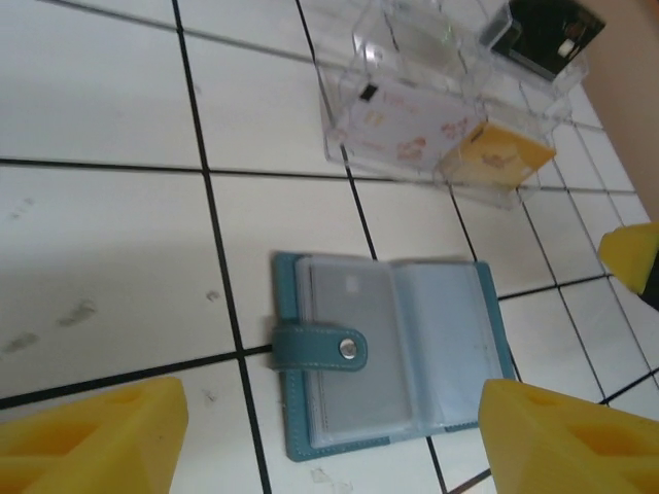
The camera is separated from the black VIP card at pixel (x=550, y=31) by thirty centimetres.
The width across the card holder at pixel (x=422, y=326) works out to ten centimetres.
